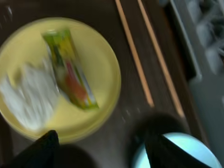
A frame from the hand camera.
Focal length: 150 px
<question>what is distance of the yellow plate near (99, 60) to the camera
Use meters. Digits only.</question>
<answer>0.246</answer>
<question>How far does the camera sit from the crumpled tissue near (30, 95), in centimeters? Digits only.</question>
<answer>19.6</answer>
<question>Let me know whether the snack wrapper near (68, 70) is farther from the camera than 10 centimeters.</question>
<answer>yes</answer>
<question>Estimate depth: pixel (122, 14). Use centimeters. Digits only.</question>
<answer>27.1</answer>
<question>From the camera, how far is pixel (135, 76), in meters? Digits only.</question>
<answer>0.256</answer>
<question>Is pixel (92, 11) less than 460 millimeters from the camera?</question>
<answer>yes</answer>
